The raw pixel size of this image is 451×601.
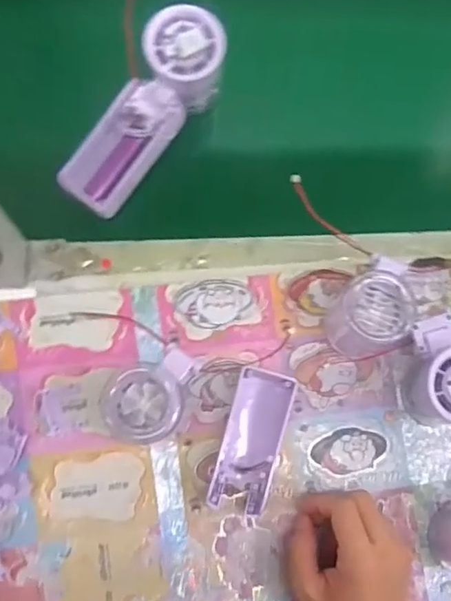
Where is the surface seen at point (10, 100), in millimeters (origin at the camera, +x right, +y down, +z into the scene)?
(-216, -194, 617)

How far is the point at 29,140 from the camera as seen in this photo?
645mm

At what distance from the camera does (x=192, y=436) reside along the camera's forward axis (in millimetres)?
422

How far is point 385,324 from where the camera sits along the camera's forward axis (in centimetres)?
41.2

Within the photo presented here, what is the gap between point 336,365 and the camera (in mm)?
444

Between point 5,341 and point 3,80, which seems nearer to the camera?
point 5,341

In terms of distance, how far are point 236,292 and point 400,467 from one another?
19.4cm

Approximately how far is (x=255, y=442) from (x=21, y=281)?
0.732 ft

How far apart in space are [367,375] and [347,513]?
123 mm

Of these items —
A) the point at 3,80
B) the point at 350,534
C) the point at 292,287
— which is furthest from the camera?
the point at 3,80

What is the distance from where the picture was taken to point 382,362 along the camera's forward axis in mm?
447

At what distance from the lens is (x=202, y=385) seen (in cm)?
43.4

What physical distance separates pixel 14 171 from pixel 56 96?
0.294 ft

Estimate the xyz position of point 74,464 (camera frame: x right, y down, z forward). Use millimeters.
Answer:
(-117, 127, 413)

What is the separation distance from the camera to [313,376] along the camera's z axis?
0.44 metres

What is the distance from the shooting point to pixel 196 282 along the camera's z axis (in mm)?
452

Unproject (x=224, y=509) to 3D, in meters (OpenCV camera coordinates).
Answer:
(-0.001, 0.164, 0.408)

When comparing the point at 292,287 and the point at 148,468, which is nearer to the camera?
the point at 148,468

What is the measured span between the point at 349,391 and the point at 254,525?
5.21 inches

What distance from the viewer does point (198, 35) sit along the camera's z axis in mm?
464

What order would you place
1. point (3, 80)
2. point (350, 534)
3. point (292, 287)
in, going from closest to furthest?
point (350, 534) → point (292, 287) → point (3, 80)
